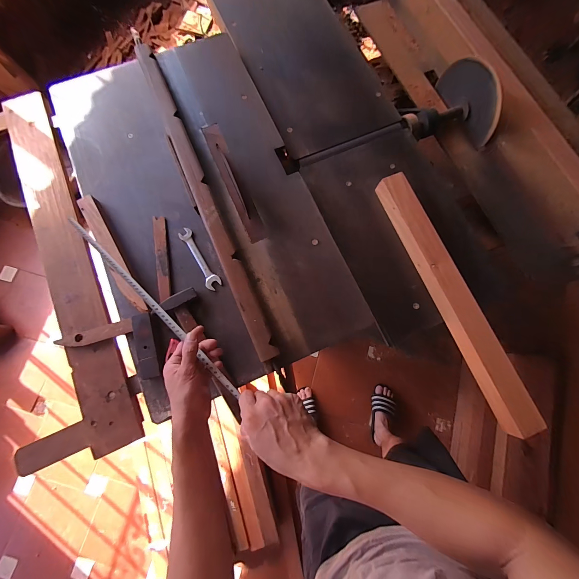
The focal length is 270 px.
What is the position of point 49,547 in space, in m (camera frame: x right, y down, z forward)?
(-1.006, 1.083, 1.146)

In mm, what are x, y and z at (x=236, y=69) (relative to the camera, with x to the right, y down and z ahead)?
(-141, -587, 728)

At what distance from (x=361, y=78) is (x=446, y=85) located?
0.256 meters

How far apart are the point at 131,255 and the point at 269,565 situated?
1.336 metres

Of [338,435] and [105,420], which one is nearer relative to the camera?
[105,420]

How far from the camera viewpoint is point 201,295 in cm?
57.7

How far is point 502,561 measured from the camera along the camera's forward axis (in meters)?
0.262

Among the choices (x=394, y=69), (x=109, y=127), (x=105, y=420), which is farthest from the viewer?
(x=394, y=69)

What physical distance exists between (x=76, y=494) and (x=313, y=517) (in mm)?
1229

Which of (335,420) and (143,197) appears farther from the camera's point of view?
(335,420)

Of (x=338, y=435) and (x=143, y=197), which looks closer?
(x=143, y=197)

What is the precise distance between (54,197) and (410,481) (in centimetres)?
87.4

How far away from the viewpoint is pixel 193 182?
600mm

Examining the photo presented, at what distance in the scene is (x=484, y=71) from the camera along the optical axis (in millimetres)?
693

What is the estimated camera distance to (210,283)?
0.592 meters

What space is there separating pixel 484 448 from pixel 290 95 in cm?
148.5

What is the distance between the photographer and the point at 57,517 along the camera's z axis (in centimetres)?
113.3

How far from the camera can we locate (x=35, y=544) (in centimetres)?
113.6

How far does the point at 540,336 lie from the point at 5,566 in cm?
260.7

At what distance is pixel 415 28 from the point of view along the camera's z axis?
2.766 ft

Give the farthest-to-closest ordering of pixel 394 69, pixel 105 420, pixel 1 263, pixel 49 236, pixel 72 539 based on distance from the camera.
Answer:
pixel 1 263
pixel 72 539
pixel 394 69
pixel 49 236
pixel 105 420

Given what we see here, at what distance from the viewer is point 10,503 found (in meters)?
1.140

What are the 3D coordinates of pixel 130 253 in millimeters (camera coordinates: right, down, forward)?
(-352, -80, 604)
